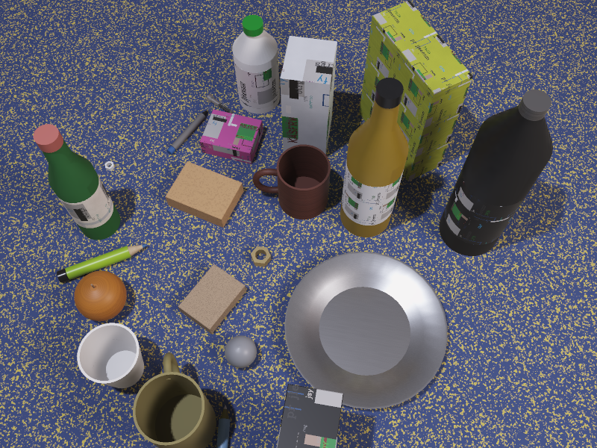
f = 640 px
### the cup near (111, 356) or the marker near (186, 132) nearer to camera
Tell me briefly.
The cup is closer to the camera.

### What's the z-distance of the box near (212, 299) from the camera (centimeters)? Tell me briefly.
Roughly 88.4 cm from the viewpoint.

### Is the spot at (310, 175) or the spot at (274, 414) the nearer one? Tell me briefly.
The spot at (274, 414) is nearer the lens.

